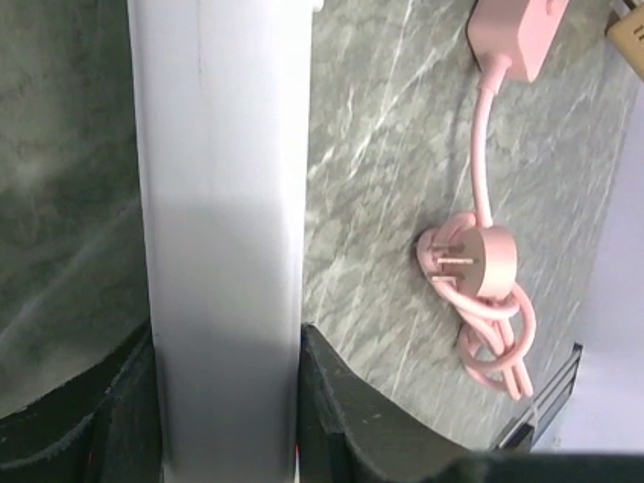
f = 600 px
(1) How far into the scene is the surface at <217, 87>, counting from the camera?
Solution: 98 mm
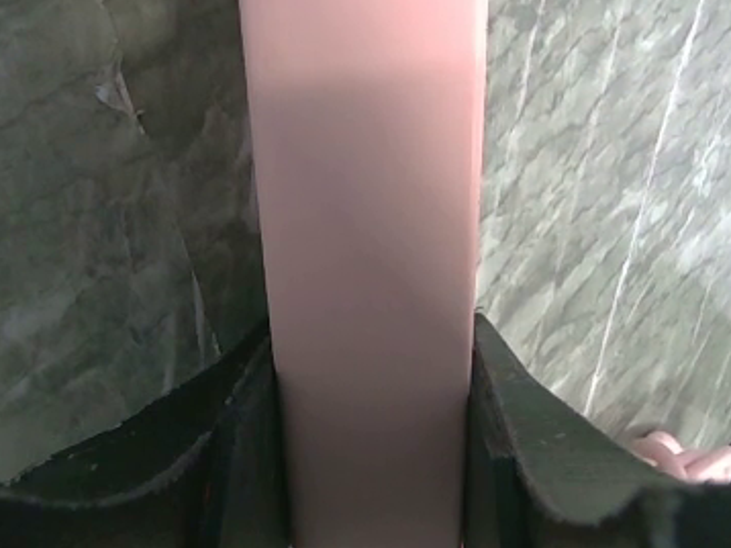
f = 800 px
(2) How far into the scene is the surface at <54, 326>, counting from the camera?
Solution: 122 mm
